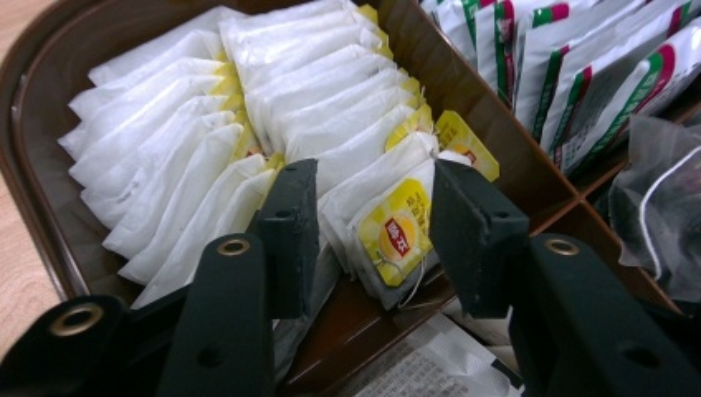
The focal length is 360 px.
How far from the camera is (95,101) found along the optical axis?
0.368ft

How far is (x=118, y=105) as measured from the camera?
113 millimetres

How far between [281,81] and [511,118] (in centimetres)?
7.7

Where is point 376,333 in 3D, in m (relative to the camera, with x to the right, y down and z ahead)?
(0.008, 0.043, 0.115)

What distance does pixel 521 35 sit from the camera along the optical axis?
11.3 centimetres

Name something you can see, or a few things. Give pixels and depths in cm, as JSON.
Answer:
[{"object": "yellow-tagged tea bag", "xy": [389, 237], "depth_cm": 12.1}]

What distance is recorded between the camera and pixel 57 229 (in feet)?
0.275

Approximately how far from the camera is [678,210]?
9.7cm

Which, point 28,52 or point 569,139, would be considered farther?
point 569,139

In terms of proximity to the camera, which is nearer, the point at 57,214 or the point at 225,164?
the point at 57,214

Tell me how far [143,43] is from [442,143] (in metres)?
0.114

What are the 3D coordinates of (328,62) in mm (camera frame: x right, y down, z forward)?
(-8, -49, 129)

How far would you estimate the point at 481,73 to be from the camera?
128mm

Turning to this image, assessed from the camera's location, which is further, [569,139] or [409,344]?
[569,139]

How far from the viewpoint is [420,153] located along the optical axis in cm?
12.8

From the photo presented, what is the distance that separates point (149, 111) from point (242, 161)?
0.033m

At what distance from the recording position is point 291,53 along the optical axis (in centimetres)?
12.7
